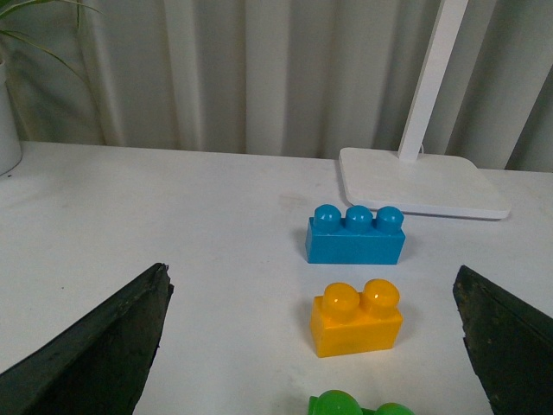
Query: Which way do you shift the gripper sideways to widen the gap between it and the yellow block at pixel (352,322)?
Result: left
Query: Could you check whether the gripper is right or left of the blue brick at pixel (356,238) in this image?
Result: left
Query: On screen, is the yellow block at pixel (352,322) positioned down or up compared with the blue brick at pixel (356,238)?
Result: down
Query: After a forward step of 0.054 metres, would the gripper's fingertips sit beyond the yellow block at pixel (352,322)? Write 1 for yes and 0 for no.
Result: 0
